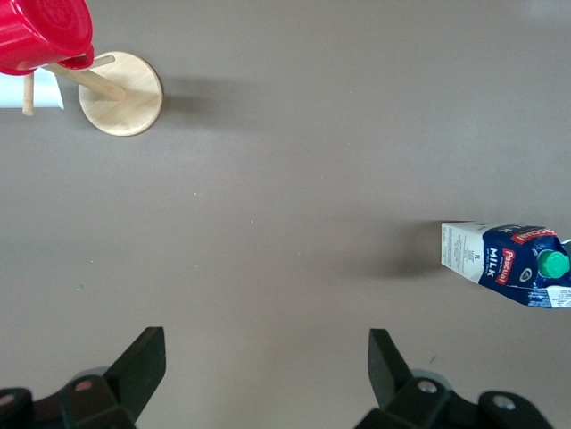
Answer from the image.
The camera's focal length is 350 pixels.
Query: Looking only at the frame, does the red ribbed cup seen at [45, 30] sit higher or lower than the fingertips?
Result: higher
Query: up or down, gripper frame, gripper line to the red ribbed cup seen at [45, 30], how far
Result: up 19.3 cm
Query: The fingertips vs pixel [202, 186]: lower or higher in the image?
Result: lower
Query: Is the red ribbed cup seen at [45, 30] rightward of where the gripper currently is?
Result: no
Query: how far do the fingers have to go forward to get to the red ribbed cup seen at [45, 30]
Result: 10.8 cm
